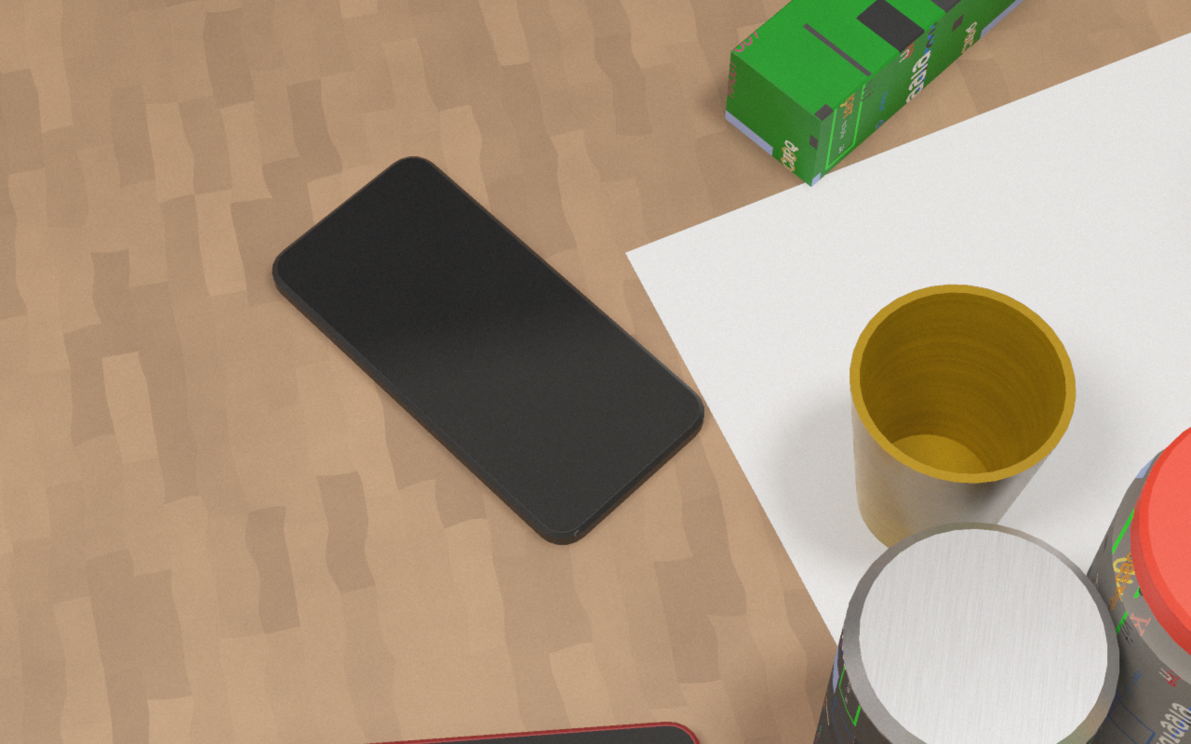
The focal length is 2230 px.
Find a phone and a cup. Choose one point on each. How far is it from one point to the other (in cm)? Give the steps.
Phone: at (489, 349), depth ≈ 75.5 cm
Cup: at (953, 407), depth ≈ 73.0 cm
Gap across the image ≈ 15.4 cm
Depth gap = 75.5 - 73.0 = 2.5 cm
Total distance = sqrt(gap across the image^2 + depth gap^2) = sqrt(15.4^2 + 2.5^2) = 15.6 cm
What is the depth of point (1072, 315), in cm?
77.0
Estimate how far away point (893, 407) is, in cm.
72.5
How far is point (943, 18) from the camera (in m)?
0.78
